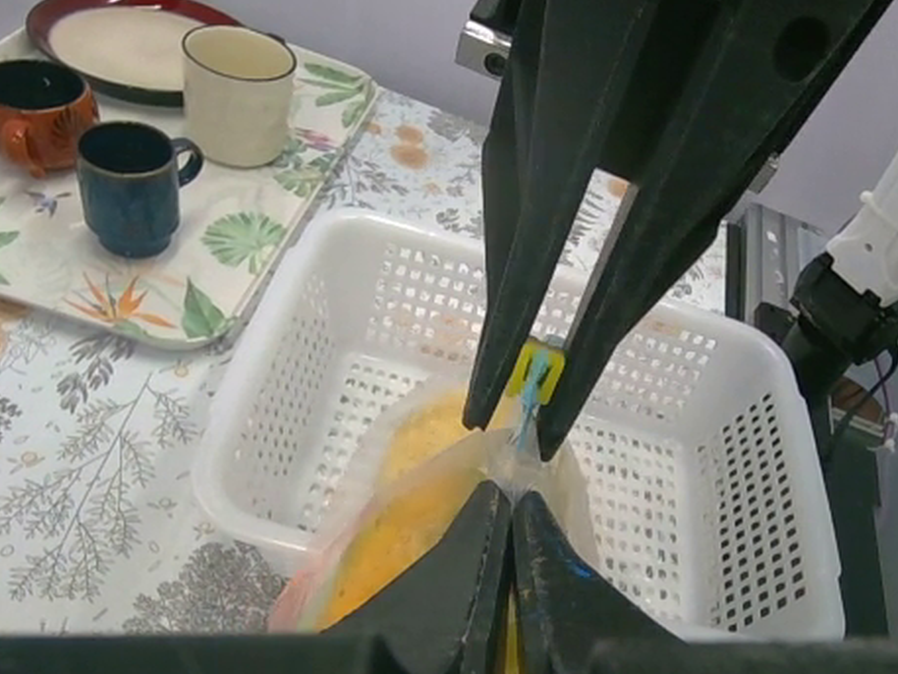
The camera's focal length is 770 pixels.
Which way should the gripper drift, right or left, to steer clear of the cream mug at <238, 67>?
Answer: Right.
Using the usual image convention with the origin at the top-left corner, which has a smaller row index: the cream mug at <238, 67> or the dark blue mug at <132, 175>?
Answer: The cream mug.
To get the dark blue mug at <132, 175> more centred, should the arm rotate the camera a bit left?
Answer: Yes.
